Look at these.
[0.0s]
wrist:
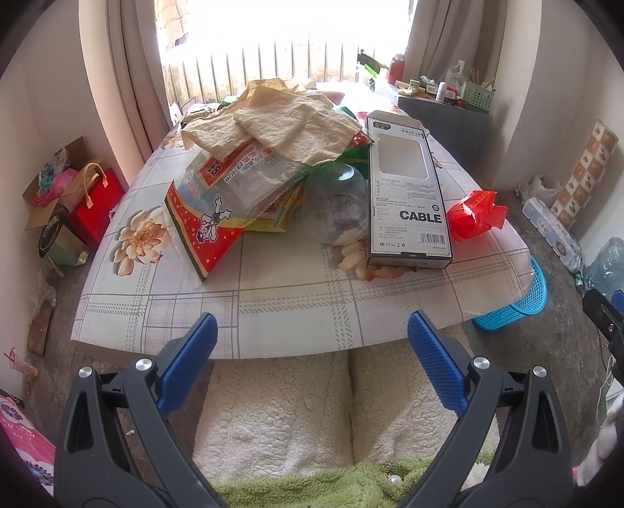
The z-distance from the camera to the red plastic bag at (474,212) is twenty-one centimetres.
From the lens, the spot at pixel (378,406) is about nineteen centimetres away.
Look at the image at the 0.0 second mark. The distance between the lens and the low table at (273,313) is nineteen centimetres.
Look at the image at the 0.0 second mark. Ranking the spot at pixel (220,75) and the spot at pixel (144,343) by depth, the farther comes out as the spot at pixel (220,75).
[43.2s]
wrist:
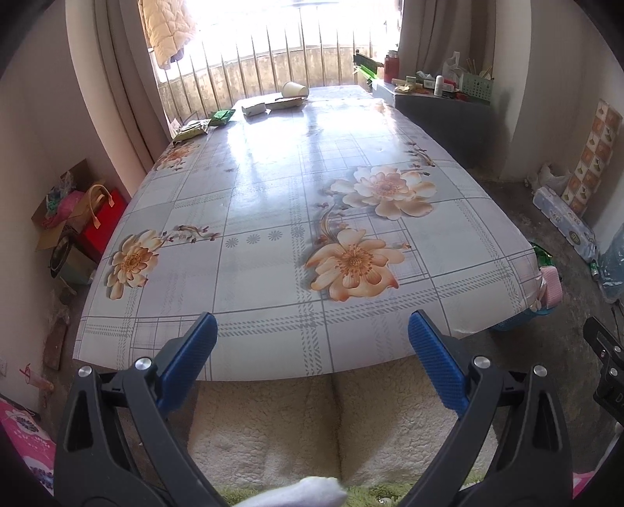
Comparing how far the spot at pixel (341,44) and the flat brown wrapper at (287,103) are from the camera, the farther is the spot at pixel (341,44).
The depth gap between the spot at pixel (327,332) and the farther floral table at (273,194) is twelve centimetres.
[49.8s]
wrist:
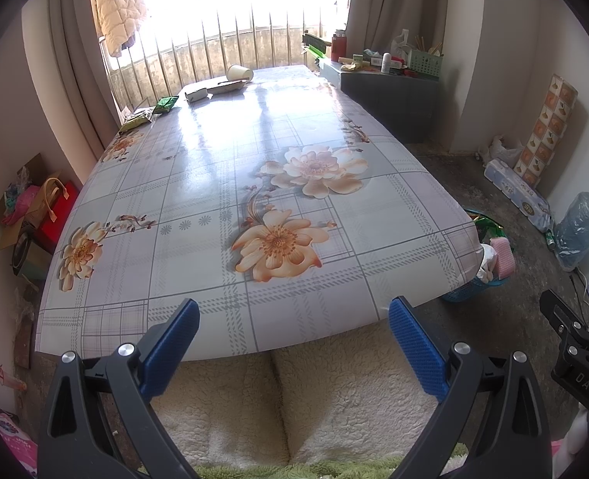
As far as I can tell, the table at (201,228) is twenty-four centimetres from the camera.
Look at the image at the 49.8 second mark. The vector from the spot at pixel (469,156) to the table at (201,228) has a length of one hundred fifty-four centimetres.
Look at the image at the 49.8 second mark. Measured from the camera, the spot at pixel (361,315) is eighteen centimetres away.
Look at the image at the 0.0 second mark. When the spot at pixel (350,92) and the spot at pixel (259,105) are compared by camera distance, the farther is the spot at pixel (350,92).
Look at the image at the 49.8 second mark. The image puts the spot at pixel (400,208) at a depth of twenty-four centimetres.
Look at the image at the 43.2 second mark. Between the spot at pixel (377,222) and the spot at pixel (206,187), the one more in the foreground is the spot at pixel (377,222).
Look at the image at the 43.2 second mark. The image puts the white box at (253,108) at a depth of fifty-two centimetres.
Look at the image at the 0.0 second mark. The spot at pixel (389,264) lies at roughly twenty-one centimetres from the camera.
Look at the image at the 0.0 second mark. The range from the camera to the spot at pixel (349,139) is twenty-two centimetres.
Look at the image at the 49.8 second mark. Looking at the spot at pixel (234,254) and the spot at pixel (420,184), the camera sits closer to the spot at pixel (234,254).
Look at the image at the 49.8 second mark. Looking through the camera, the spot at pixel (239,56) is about one hundred sixty-two centimetres away.
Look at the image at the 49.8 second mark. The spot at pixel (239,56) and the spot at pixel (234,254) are two hundred twenty centimetres apart.
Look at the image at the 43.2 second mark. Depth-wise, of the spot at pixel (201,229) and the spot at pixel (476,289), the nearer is the spot at pixel (476,289).
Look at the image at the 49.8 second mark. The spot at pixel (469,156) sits one hundred eleven centimetres from the camera.
